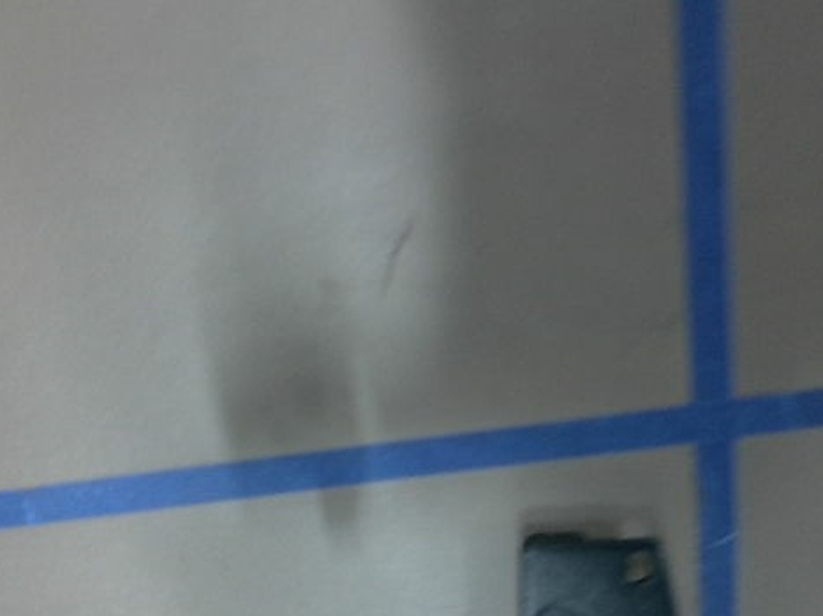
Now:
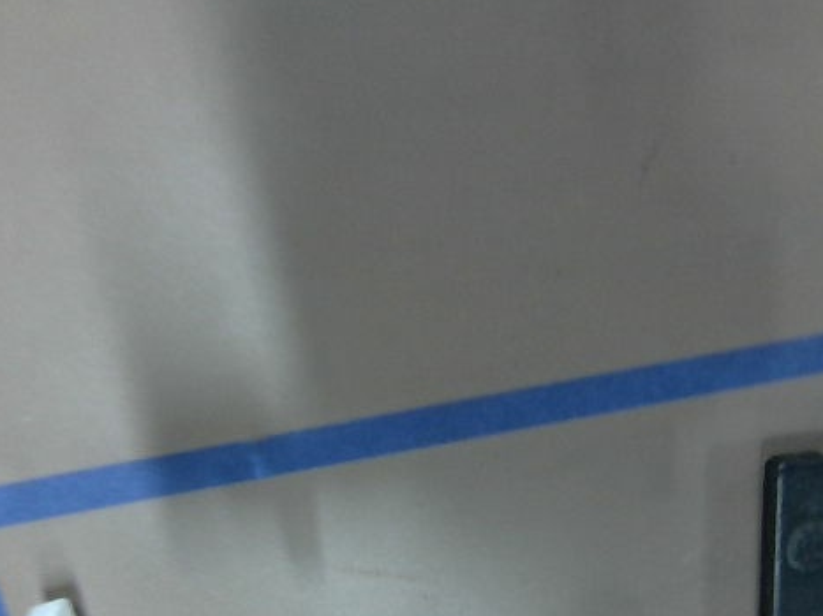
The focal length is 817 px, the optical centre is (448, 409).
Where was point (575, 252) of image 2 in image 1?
[328, 331]
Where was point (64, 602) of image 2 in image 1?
out of view
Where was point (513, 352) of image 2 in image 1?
[271, 422]
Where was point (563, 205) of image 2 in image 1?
[314, 285]
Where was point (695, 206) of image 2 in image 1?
[446, 293]
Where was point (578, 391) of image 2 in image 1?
[337, 462]
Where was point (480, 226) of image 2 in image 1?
[234, 302]
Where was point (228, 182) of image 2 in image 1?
out of view
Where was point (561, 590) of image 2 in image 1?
out of view
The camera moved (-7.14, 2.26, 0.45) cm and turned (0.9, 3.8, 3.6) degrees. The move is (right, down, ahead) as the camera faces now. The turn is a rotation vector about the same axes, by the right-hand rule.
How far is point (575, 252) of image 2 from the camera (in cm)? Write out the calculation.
In image 1: (328, 331)
Lens distortion: small
Without the rotation = (328, 331) rotated by (-0.9, -3.8, -3.6) degrees = (268, 353)
Disparity in x = 268 - 575 = -307 px
Pixels from centre = 268 - 448 = -180 px
Depth = (focal length × move right - pixels from centre × move ahead) / disparity = (817 × (-7.14) - (-180) × 0.45) / (-307) = (-5833.38 - (-81)) / (-307) = -5752.38 / (-307) = 18.7 cm
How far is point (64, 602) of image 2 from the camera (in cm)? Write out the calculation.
In image 1: out of view, so can't triangulate
Depth ≈ 19.1 cm
